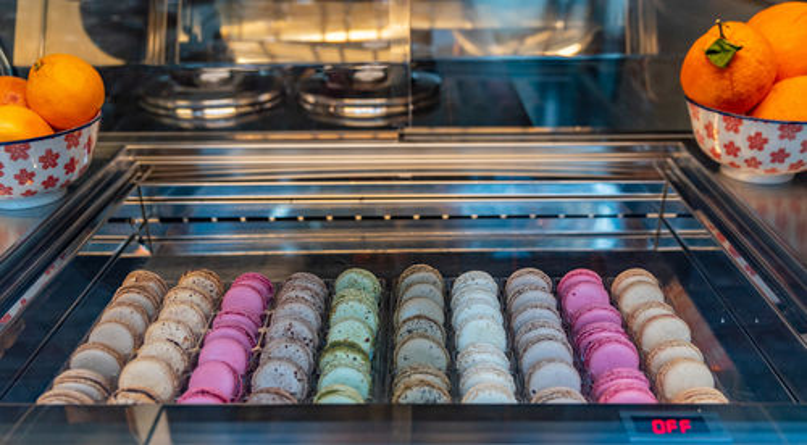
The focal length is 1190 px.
Is the orange @ (733, 74) more than 0.054m wide, edge to edge? Yes or no? Answer: Yes.
how long the brown macaron @ (97, 360) in real life Answer: About 0.042m.
Estimate the distance from the camera to the orange @ (733, 74). Answer: About 1.043m.
